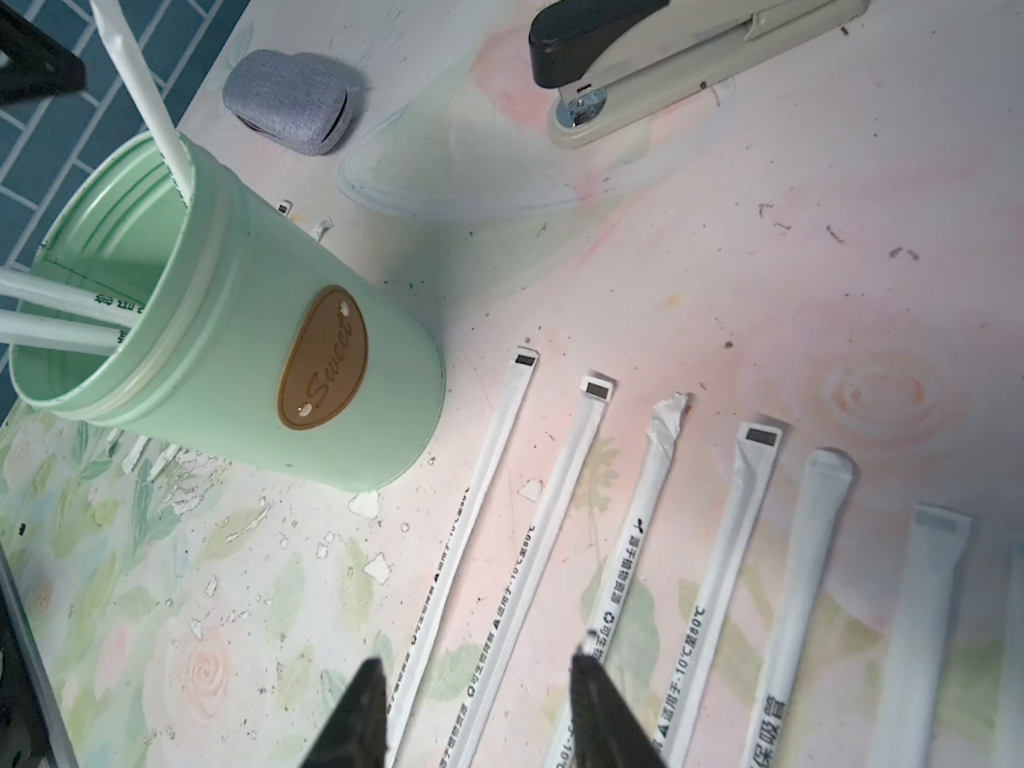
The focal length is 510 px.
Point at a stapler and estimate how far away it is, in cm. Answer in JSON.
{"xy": [700, 14], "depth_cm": 24.0}
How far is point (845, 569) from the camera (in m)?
0.182
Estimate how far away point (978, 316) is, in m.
0.187
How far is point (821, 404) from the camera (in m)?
0.202
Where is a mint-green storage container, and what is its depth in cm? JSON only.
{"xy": [233, 354], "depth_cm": 17.8}
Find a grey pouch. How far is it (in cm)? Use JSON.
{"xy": [289, 98], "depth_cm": 40.5}
